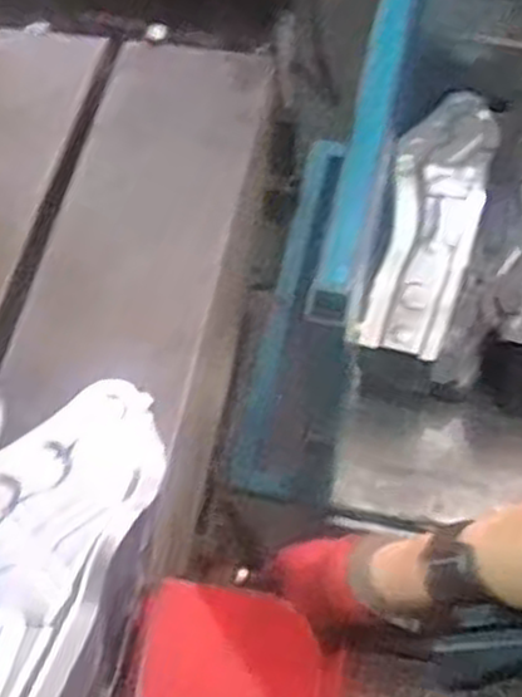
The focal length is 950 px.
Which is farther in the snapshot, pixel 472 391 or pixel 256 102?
pixel 472 391

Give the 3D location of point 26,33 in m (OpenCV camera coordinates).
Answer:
(-0.251, -0.338, 1.009)

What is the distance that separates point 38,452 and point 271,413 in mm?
600

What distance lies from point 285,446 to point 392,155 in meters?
0.435

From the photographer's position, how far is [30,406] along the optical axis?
0.878m

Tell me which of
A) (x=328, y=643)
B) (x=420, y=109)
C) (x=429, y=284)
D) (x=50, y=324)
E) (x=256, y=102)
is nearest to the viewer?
(x=328, y=643)

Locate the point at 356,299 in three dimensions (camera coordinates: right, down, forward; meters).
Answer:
(0.122, -0.063, 1.213)

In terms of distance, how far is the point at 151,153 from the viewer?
3.233ft

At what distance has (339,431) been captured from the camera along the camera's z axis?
4.076 ft

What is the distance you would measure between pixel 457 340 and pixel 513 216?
0.586 ft

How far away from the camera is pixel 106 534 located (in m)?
0.600

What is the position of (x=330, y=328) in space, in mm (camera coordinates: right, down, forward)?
(90, -26, 1232)

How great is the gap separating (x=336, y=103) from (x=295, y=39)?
0.109 m

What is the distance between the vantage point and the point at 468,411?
4.135ft

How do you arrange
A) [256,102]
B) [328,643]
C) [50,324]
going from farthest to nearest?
[256,102] → [50,324] → [328,643]

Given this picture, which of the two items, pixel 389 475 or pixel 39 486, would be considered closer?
pixel 39 486

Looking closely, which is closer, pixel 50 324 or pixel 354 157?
pixel 50 324

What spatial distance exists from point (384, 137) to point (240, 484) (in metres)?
0.533

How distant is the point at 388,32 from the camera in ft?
4.195

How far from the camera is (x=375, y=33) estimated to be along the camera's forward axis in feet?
4.206

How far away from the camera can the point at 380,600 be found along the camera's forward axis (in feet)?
1.996

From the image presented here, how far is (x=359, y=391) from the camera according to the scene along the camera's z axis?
1251mm

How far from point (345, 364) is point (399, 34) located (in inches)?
17.78
